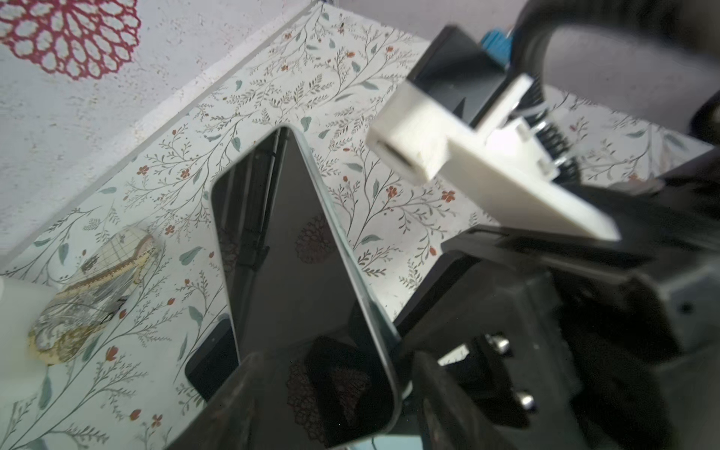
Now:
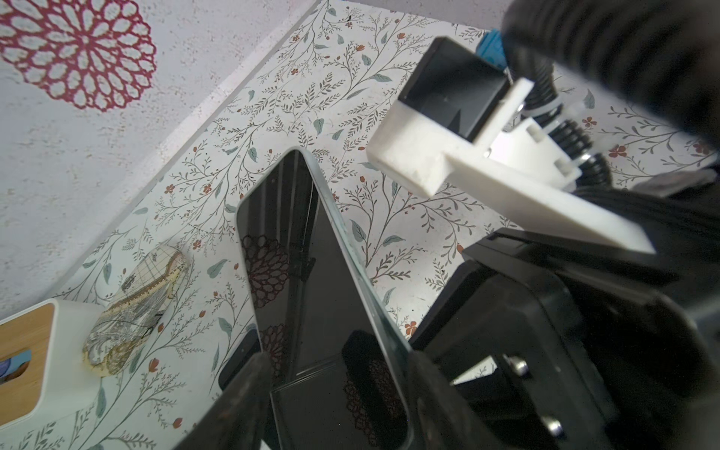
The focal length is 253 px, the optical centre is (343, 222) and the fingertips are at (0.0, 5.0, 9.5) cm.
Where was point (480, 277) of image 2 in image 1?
[464, 265]
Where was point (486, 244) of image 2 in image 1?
[465, 237]
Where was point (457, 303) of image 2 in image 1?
[442, 289]
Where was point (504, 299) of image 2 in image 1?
[492, 282]
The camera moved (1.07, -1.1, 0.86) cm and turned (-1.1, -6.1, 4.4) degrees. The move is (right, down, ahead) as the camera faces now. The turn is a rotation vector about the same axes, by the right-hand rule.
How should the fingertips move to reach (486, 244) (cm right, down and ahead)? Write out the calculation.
Match in image 1: (465, 237)
Lens distortion: small
Without the rotation = (465, 237) rotated by (1.1, 6.1, -4.4) degrees = (501, 222)
Disparity in y = 222 - 244 = -22 px
Pixels from centre = 222 - 222 = 0 px
Depth = (focal length * move down - pixels from centre * move ahead) / disparity = (253 * (-1.1) - 0 * 0.86) / (-22) = (-278.3 - 0) / (-22) = -278.3 / (-22) = 12.7 cm
Right of the camera = (x - centre x) * depth / focal length = (486 - 343) * 12.7 / 253 = 7.2 cm
Down from the camera = (y - centre y) * depth / focal length = (244 - 222) * 12.7 / 253 = 1.1 cm
Offset = (right, down, depth) - fingertips = (7.2, 1.1, 12.7) - (0.0, 5.0, 9.5) = (7.2, -3.9, 3.2) cm
If I closed now, would that point be between the fingertips? no
